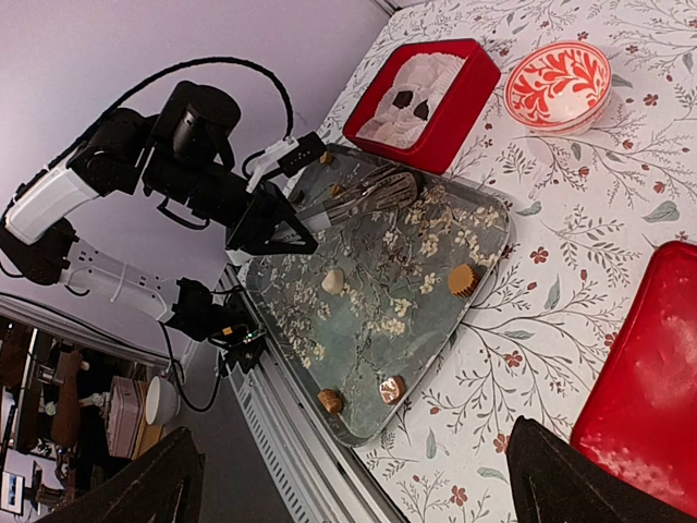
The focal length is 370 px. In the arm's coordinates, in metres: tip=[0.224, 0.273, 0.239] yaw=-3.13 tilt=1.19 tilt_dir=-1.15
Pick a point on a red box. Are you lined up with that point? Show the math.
Red box: at (443, 135)
Where the gripper would land if lowered straight down: (567, 440)
Offset right in the picture ≈ -0.033 m
Offset up in the picture ≈ 0.335 m
Picture right, in the arm's axes = (cos(yaw), sin(yaw)) = (cos(-3.13), sin(-3.13)) = (-1.000, -0.012)
Picture up, in the arm's axes = (-sin(yaw), cos(yaw)) = (0.012, -1.000)
Move = offset right × picture right + offset up × picture up = -0.033 × (-1.000, -0.012) + 0.335 × (0.012, -1.000) = (0.037, -0.335) m
Goal = tip + move = (0.224, 0.273) + (0.037, -0.335) = (0.261, -0.062) m
Length of the move = √(0.037² + (-0.335)²) = 0.337 m
Lined up (within 0.02 m)? 0.337 ≥ 0.02, so no
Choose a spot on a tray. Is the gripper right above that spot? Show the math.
Tray: at (371, 332)
Where the gripper would land if lowered straight down: (567, 440)
Offset right in the picture ≈ -0.189 m
Offset up in the picture ≈ 0.152 m
Picture right, in the arm's axes = (cos(yaw), sin(yaw)) = (cos(-3.13), sin(-3.13)) = (-1.000, -0.012)
Picture up, in the arm's axes = (-sin(yaw), cos(yaw)) = (0.012, -1.000)
Move = offset right × picture right + offset up × picture up = -0.189 × (-1.000, -0.012) + 0.152 × (0.012, -1.000) = (0.191, -0.150) m
Goal = tip + move = (0.224, 0.273) + (0.191, -0.150) = (0.415, 0.123) m
Length of the move = √(0.191² + (-0.150)²) = 0.243 m
Lined up (within 0.02 m)? 0.243 ≥ 0.02, so no
